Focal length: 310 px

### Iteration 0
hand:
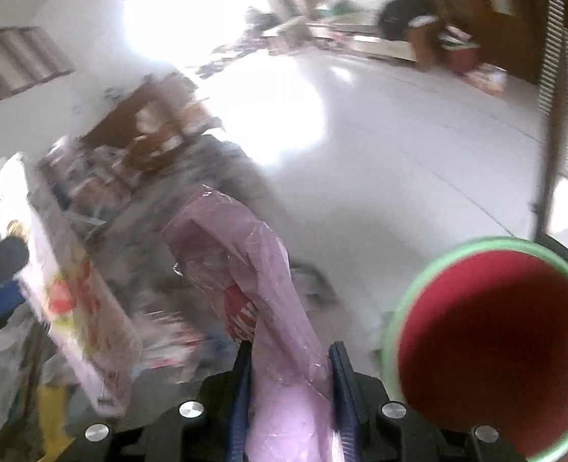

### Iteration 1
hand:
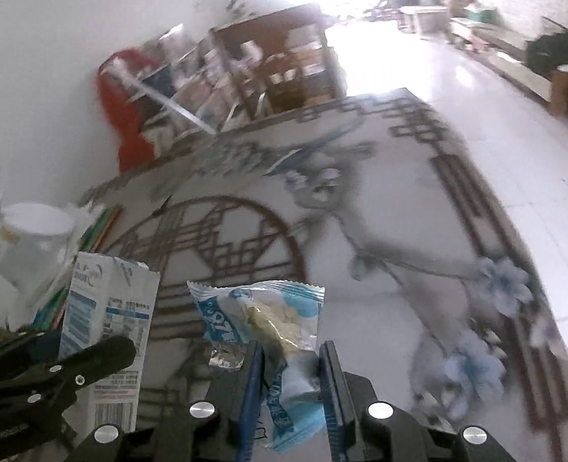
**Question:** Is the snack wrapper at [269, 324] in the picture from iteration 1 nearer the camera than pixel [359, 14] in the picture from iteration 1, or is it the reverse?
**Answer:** The snack wrapper at [269, 324] in the picture from iteration 1.

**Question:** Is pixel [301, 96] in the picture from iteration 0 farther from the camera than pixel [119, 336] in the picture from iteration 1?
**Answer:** Yes.

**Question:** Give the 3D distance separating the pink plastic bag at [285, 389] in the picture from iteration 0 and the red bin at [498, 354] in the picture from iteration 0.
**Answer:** ~42.4 centimetres.

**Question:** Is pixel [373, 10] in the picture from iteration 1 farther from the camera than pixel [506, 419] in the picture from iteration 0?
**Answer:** Yes.

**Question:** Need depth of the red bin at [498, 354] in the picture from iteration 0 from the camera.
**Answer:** ~34.8 centimetres.

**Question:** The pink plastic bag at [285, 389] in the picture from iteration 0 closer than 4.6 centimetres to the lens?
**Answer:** No.

